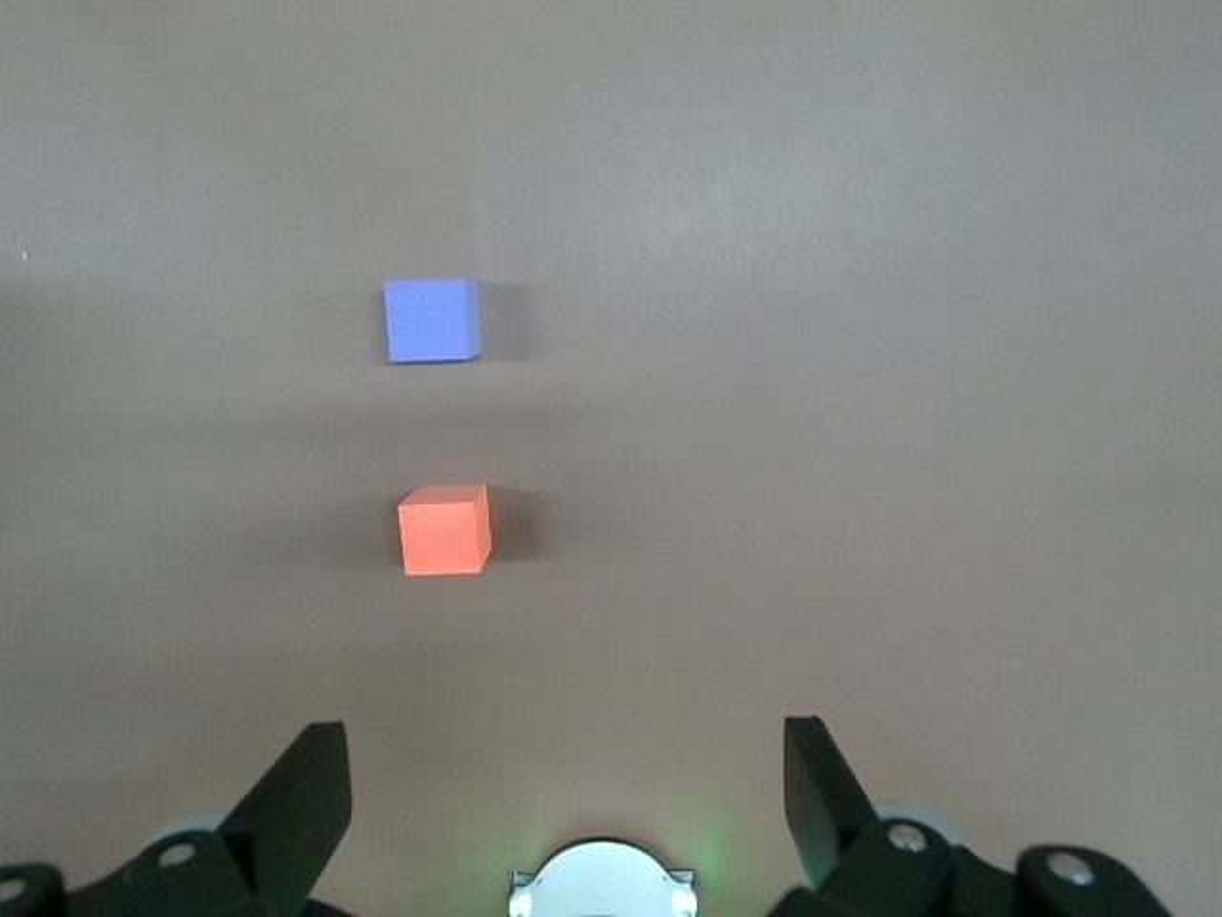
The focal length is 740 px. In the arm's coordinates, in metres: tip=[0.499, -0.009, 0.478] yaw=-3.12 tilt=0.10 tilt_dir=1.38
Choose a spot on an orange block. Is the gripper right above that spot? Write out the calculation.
Orange block: at (443, 520)
Where the gripper would land: (609, 410)
Error right in the image ≈ -0.132 m
Error up in the image ≈ -0.079 m
Image right, in the arm's axes = (cos(yaw), sin(yaw)) = (cos(-3.12), sin(-3.12)) = (-1.000, -0.022)
Image up, in the arm's axes = (-sin(yaw), cos(yaw)) = (0.022, -1.000)
Move = error right × image right + error up × image up = -0.132 × (-1.000, -0.022) + (-0.079) × (0.022, -1.000) = (0.130, 0.082) m
New position = tip + move = (0.499, -0.009) + (0.130, 0.082) = (0.629, 0.073) m
Distance to move = √(0.130² + 0.082²) = 0.154 m
Lined up (within 0.02 m)? 0.154 ≥ 0.02, so no
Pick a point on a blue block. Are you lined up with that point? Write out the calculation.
Blue block: at (430, 314)
Where the gripper would land: (609, 410)
Error right in the image ≈ -0.131 m
Error up in the image ≈ 0.083 m
Image right, in the arm's axes = (cos(yaw), sin(yaw)) = (cos(-3.12), sin(-3.12)) = (-1.000, -0.022)
Image up, in the arm's axes = (-sin(yaw), cos(yaw)) = (0.022, -1.000)
Move = error right × image right + error up × image up = -0.131 × (-1.000, -0.022) + 0.083 × (0.022, -1.000) = (0.133, -0.080) m
New position = tip + move = (0.499, -0.009) + (0.133, -0.080) = (0.632, -0.089) m
Distance to move = √(0.133² + (-0.080)²) = 0.155 m
Lined up (within 0.02 m)? 0.155 ≥ 0.02, so no
